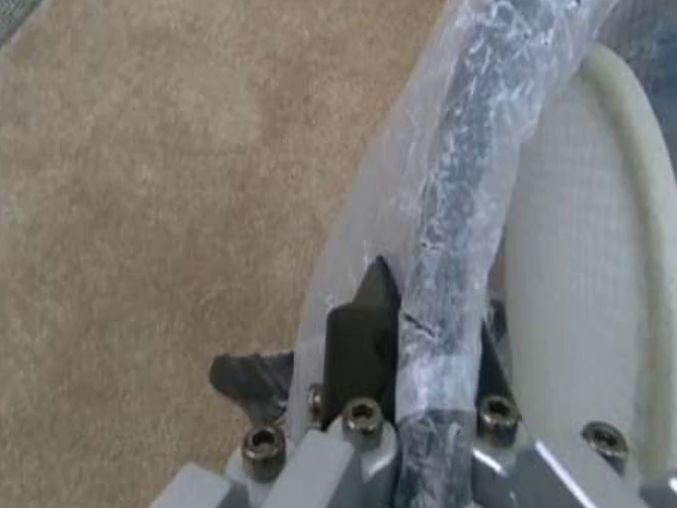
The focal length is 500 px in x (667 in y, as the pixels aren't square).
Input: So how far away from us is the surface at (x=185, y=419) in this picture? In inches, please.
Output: Estimated at 14.4 in.
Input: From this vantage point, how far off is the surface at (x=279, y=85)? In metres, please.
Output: About 0.525 m from the camera.
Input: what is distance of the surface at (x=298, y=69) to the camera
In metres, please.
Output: 0.540 m or so.
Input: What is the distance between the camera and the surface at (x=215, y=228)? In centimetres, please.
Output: Around 44.0 cm.
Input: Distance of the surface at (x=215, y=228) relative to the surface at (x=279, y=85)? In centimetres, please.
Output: Estimated: 15.0 cm.
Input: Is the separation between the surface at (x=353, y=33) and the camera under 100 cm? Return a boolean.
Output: true
